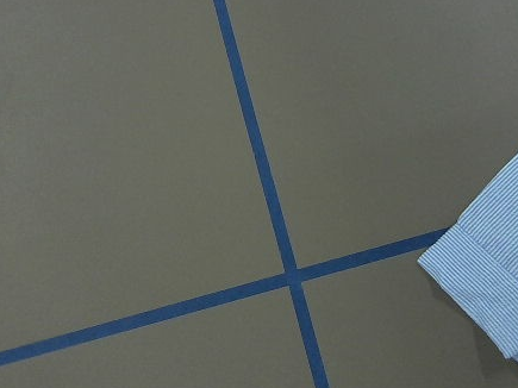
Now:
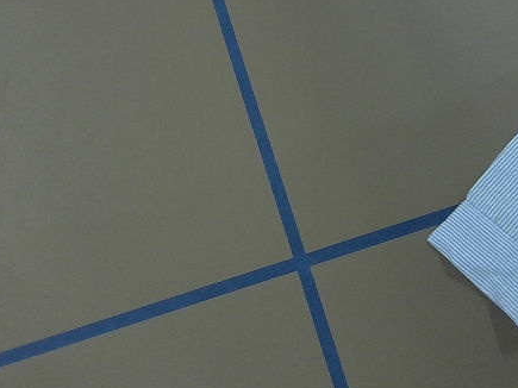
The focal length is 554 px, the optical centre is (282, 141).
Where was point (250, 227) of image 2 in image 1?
[244, 241]
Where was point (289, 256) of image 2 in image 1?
[281, 271]
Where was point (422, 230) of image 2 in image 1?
[412, 251]
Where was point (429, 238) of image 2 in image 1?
[419, 260]
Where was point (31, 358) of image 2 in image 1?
[25, 360]
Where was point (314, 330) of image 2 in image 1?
[302, 345]
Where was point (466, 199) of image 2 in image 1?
[457, 223]
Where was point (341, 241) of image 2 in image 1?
[332, 258]
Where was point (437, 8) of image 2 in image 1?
[439, 30]
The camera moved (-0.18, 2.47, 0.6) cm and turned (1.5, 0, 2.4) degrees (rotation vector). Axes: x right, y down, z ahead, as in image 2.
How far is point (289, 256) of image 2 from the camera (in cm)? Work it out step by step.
Match in image 1: (281, 271)
Lens distortion: small
Without the rotation = (281, 271) rotated by (-1.5, 0, -2.4) degrees = (287, 286)
Disparity in y = 286 - 256 = 30 px
Pixels from centre = 286 - 141 = 145 px
Depth = (focal length × move down - pixels from centre × move ahead) / disparity = (554 × 2.47 - 145 × 0.6) / 30 = (1368.38 - 87) / 30 = 1281.38 / 30 = 42.7 cm
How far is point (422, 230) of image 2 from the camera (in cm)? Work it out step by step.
Match in image 1: (412, 251)
Lens distortion: small
Without the rotation = (412, 251) rotated by (-1.5, 0, -2.4) degrees = (418, 261)
Disparity in y = 261 - 230 = 31 px
Pixels from centre = 261 - 141 = 120 px
Depth = (focal length × move down - pixels from centre × move ahead) / disparity = (554 × 2.47 - 120 × 0.6) / 31 = (1368.38 - 72) / 31 = 1296.38 / 31 = 41.8 cm
